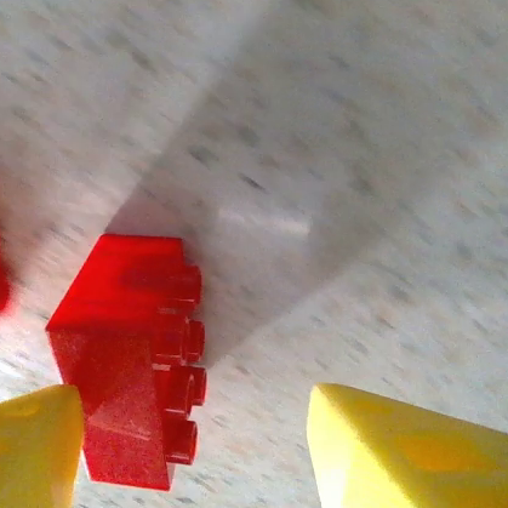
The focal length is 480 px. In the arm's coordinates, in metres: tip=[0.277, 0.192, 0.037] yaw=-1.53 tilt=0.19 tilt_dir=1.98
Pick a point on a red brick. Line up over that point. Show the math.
Red brick: at (131, 360)
Going straight down, the gripper lands at: (207, 342)
Gap right in the image: about -0.011 m
Gap up in the image: about 0.012 m (measured in the arm's xy plane; from this camera angle, the point appears below the landing spot)
Image right, in the arm's axes = (cos(yaw), sin(yaw)) = (cos(-1.53), sin(-1.53)) = (0.041, -0.999)
Image up, in the arm's axes = (-sin(yaw), cos(yaw)) = (0.999, 0.041)
Move = gap right * image right + gap up * image up = -0.011 * (0.041, -0.999) + 0.012 * (0.999, 0.041) = (0.012, 0.011) m
Target = tip + move = (0.277, 0.192) + (0.012, 0.011) = (0.289, 0.203) m
Distance to move = sqrt(0.012^2 + 0.011^2) = 0.016 m
Lined up before moving (within 0.02 m)? 0.016 < 0.02, so yes
